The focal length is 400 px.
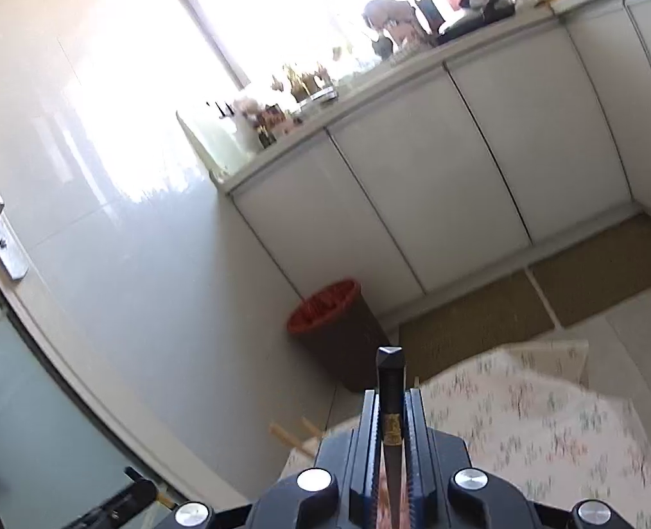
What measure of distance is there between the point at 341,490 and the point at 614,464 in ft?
1.420

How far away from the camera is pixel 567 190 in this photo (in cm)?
106.8

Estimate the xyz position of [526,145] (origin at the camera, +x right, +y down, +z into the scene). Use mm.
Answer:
(584, -375, 1044)

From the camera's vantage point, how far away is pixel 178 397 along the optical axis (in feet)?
2.551

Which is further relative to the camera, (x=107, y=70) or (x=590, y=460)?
(x=107, y=70)

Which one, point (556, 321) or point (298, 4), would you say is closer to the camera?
point (556, 321)

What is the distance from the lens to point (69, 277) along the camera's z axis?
0.672m

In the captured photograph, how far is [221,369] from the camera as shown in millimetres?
930

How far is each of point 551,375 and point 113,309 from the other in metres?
0.851

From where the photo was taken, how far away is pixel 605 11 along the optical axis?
0.607 m

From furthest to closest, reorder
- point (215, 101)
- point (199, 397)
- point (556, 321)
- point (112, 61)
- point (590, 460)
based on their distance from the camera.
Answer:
point (215, 101) → point (112, 61) → point (556, 321) → point (199, 397) → point (590, 460)

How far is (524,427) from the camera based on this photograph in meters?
0.449

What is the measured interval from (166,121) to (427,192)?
2.887 ft

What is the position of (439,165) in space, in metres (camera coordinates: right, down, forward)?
(0.333, -0.302, 1.134)

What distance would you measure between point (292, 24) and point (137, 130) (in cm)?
100.9

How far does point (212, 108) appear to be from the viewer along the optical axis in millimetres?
1475

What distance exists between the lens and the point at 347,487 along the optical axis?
2.90 inches

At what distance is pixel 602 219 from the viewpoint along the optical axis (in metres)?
1.081

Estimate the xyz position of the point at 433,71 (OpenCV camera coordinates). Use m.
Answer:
(0.286, -0.567, 1.021)

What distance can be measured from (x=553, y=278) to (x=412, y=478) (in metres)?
1.226

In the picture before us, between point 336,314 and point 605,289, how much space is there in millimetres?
769

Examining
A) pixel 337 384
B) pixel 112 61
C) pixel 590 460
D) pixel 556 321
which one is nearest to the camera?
pixel 590 460

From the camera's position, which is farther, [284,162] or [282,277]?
[282,277]
